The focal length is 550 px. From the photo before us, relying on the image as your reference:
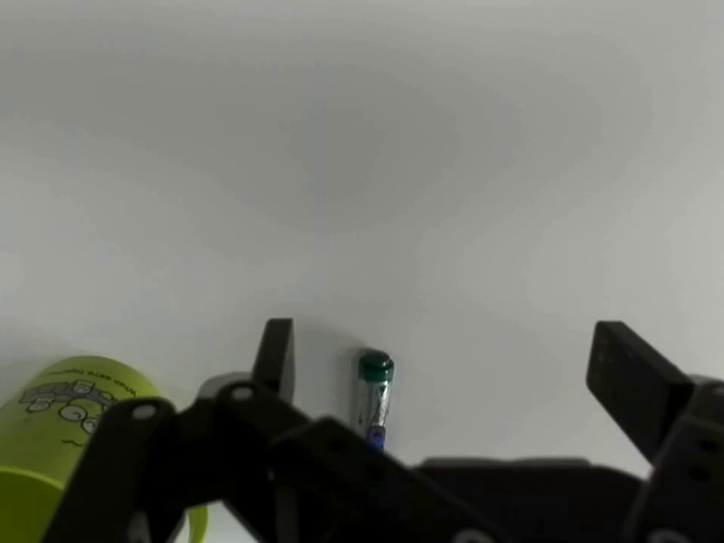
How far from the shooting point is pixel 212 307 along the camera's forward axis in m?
0.299

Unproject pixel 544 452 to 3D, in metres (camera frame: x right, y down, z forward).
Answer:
(0.113, 0.112, 0.347)

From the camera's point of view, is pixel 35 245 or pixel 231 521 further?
pixel 231 521

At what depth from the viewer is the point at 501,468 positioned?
0.096 meters

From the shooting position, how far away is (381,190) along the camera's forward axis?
28.6 cm

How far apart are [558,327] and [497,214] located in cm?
7.8

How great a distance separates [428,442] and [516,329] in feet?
0.287

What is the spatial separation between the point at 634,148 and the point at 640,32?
0.181ft

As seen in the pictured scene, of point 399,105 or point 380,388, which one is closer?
point 399,105

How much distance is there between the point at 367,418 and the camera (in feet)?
1.024

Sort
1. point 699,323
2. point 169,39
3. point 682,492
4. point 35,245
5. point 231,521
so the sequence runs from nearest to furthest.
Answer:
point 682,492, point 169,39, point 35,245, point 699,323, point 231,521

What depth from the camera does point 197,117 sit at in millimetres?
267

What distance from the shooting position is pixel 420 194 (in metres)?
0.288

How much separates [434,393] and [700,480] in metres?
0.245

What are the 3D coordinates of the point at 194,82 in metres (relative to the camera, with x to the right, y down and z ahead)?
(-0.080, -0.090, 0.262)

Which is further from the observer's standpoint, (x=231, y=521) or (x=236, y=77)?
(x=231, y=521)

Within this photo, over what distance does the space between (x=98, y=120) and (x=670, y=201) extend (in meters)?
0.296

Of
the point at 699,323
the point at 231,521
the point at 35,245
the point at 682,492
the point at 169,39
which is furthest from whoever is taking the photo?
the point at 231,521

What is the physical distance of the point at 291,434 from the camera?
0.094 m

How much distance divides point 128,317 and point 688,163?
1.008ft

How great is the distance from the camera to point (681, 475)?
86 millimetres

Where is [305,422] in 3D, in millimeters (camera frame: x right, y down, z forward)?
(-11, 28, 102)

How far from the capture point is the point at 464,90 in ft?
0.898
